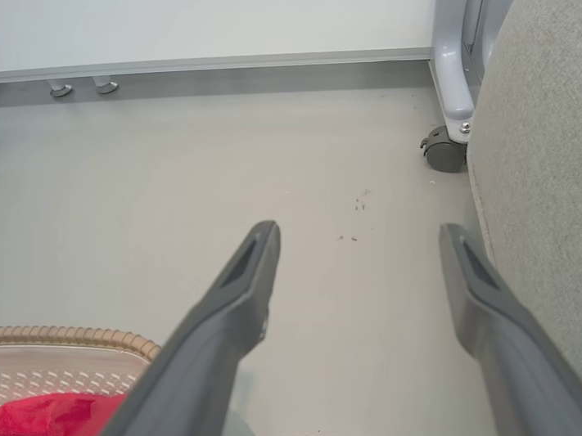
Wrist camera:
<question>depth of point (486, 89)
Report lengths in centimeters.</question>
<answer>31.6</answer>
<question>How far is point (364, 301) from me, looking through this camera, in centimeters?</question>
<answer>41.8</answer>
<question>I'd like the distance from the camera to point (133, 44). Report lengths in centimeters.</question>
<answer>63.3</answer>
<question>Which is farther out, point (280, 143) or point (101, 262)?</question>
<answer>point (280, 143)</answer>
